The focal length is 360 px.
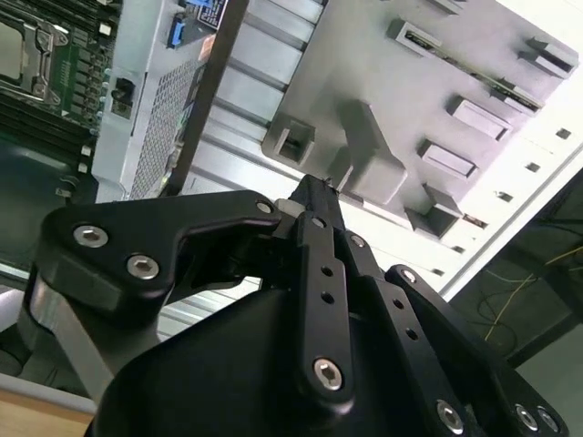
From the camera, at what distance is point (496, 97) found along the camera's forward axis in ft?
1.067

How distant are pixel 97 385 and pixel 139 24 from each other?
6.08 inches

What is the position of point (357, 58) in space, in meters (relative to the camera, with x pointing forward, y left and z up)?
(0.314, -0.059, 0.138)

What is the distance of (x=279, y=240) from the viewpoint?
11.1 cm

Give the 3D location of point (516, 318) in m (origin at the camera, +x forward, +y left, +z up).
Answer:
(1.607, -1.017, -0.458)

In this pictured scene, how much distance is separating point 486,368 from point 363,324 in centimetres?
3.2

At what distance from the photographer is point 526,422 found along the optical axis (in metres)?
0.077

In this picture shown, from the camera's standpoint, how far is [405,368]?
73 millimetres

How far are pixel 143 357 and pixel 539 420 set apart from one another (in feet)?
0.280

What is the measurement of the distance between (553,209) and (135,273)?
152.5 centimetres

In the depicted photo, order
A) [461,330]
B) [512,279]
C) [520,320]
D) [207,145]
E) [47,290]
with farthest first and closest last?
1. [520,320]
2. [512,279]
3. [207,145]
4. [461,330]
5. [47,290]

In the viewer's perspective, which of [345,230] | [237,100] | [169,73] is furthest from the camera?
[237,100]

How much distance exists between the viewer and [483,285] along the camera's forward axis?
1.510 m

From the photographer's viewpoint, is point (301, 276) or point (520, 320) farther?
point (520, 320)

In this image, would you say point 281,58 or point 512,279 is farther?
point 512,279

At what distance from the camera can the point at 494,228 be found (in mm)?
410

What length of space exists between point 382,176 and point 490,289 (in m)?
1.562

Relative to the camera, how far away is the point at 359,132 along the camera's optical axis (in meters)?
0.288

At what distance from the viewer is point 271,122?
0.352m

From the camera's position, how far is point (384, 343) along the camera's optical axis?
0.272 ft

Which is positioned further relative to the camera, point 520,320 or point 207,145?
point 520,320

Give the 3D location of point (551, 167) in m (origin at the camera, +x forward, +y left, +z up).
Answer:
(0.369, -0.270, 0.050)

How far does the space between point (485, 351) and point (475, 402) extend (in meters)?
0.014
